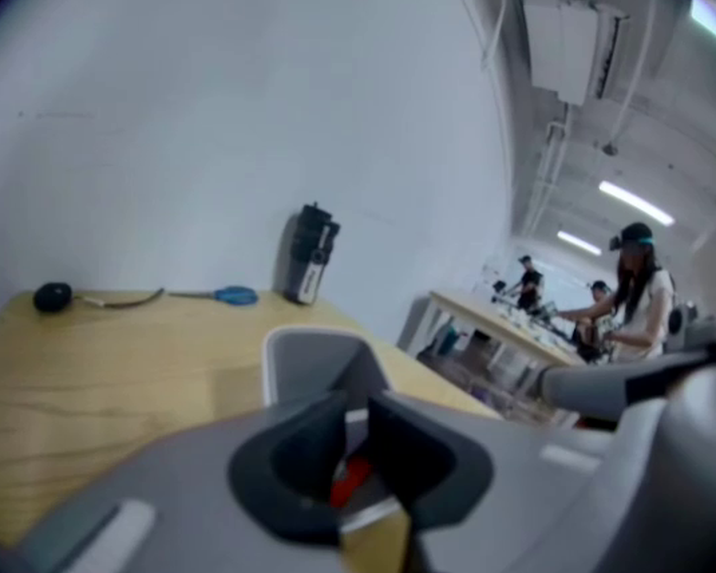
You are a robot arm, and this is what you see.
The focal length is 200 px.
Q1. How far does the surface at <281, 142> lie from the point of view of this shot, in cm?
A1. 30.2 cm

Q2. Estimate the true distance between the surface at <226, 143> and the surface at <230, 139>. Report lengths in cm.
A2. 0.9 cm

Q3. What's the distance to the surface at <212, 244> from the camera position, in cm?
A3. 29.1 cm

